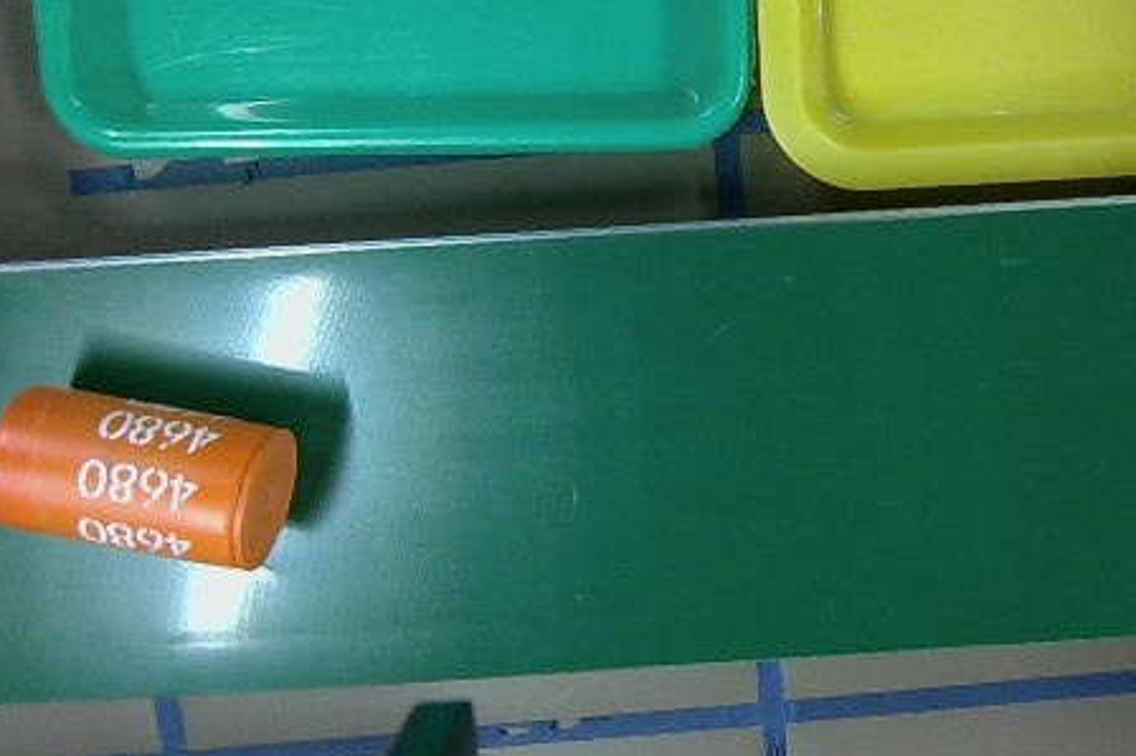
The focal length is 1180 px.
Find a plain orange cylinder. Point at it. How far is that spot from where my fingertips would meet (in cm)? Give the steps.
Where the fingertips would meet: pixel (827, 721), depth ≈ 16.0 cm
Plain orange cylinder: pixel (90, 468), depth ≈ 37.1 cm
Ahead = object depth - fingertip depth = 37.1 - 16.0 = 21.1 cm
Right of the fingertips ≈ -21.7 cm
Down from the fingertips ≈ -0.4 cm
Distance = sqrt(ahead^2 + right^2 + down^2) = sqrt(21.1^2 + (-21.7)^2 + (-0.4)^2) = 30.3 cm
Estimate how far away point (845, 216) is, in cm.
38.3
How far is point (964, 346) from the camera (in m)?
0.388
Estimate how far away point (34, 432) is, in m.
0.375
